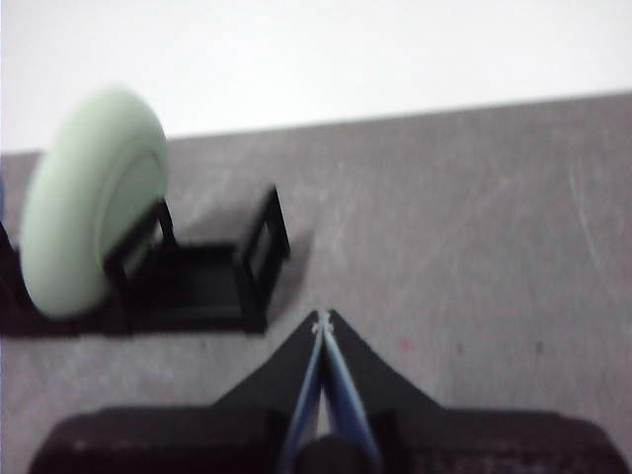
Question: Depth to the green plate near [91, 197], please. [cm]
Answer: 30.1 centimeters.

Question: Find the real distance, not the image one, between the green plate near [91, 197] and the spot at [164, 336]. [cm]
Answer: 13.4 centimeters.

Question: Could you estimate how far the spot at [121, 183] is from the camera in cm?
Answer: 33.9 centimeters.

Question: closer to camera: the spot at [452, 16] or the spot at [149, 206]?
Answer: The spot at [149, 206].

